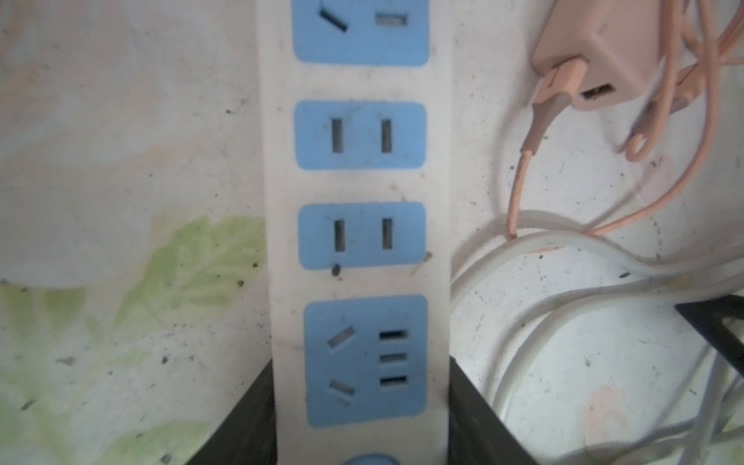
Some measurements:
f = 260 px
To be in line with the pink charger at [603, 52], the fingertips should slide 9.4 centimeters to the right.
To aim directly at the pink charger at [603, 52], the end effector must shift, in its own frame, up.
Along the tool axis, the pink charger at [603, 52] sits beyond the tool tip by 5.4 centimeters.
